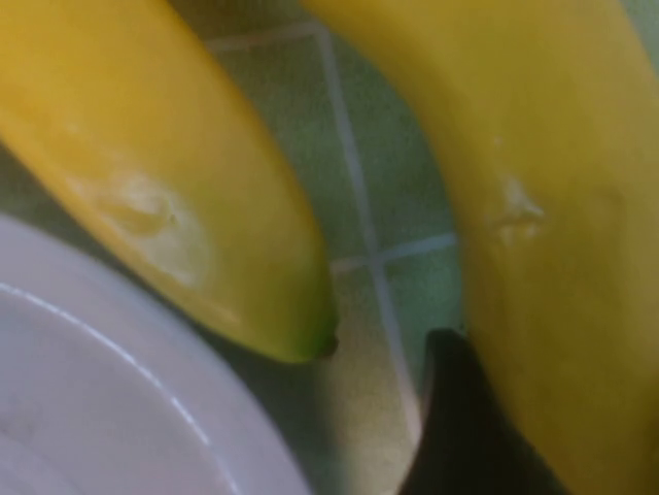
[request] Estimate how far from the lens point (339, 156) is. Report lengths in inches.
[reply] About 5.0 inches from the camera.
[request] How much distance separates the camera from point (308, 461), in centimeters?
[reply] It's about 12.6 centimeters away.
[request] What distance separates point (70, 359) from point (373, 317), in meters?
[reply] About 0.059 meters, straight-line.
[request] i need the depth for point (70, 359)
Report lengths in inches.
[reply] 4.5 inches.
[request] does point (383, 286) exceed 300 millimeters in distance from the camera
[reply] no
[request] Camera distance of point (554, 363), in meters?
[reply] Close to 0.099 meters.
